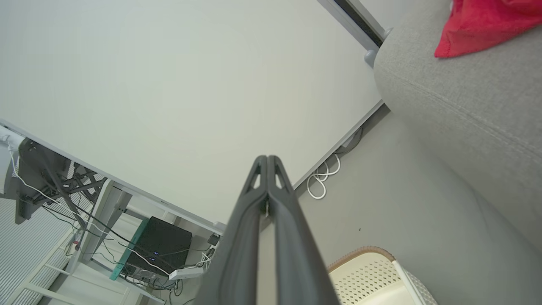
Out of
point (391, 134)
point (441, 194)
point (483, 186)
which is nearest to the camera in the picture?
point (483, 186)

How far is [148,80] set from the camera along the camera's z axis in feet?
2.188

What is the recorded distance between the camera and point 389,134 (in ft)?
2.374

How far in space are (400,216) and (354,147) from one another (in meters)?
0.347

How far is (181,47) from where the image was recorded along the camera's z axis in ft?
2.041

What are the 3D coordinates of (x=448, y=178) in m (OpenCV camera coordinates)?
(0.440, 0.066, 0.494)

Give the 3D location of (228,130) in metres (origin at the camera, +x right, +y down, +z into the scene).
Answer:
(-0.151, -0.079, 0.769)

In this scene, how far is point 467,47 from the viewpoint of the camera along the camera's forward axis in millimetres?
214

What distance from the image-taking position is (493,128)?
180 millimetres

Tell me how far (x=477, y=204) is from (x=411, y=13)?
0.410 meters

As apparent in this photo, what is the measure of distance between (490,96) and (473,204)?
37.3 cm

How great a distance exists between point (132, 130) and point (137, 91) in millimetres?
153

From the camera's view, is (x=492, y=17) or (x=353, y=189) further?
(x=353, y=189)

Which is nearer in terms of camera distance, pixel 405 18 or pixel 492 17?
pixel 492 17

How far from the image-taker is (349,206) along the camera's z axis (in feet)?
2.313

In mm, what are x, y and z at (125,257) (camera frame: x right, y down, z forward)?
(-1008, 743, 1414)

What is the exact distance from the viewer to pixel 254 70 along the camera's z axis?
0.667 meters

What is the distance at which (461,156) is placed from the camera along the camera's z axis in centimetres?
24.7

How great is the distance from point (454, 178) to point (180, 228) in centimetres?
242.8

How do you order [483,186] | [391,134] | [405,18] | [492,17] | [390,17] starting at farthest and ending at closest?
[391,134], [390,17], [405,18], [483,186], [492,17]

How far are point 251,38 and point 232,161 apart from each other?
45.2 centimetres

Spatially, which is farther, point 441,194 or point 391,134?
point 391,134

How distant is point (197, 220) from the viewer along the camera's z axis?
3.310ft
